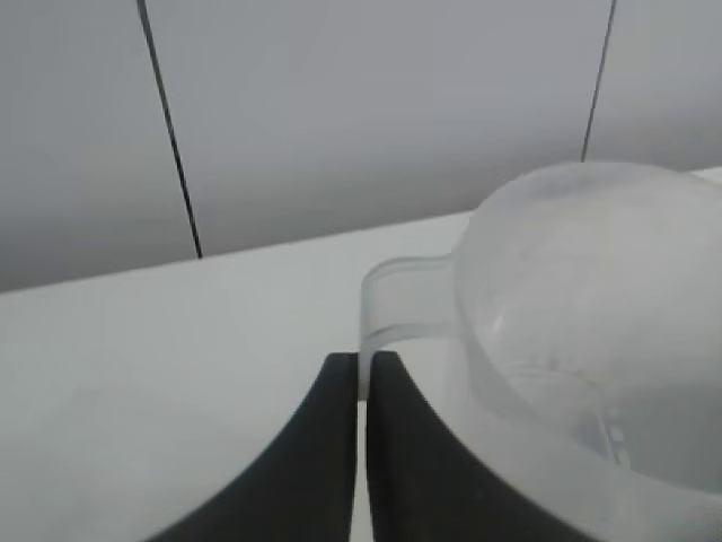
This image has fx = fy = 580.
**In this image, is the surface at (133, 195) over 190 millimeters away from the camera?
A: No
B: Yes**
B

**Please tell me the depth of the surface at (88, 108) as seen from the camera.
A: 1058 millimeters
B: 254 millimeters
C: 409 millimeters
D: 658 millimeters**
C

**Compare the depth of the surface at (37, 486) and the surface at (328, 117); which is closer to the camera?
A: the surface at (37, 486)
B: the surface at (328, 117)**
A

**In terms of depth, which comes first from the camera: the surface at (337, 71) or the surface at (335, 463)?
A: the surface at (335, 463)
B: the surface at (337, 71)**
A

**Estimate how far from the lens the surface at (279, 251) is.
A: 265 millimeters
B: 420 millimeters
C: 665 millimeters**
B

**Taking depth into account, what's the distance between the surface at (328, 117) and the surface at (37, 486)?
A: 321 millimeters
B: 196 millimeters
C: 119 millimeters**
A

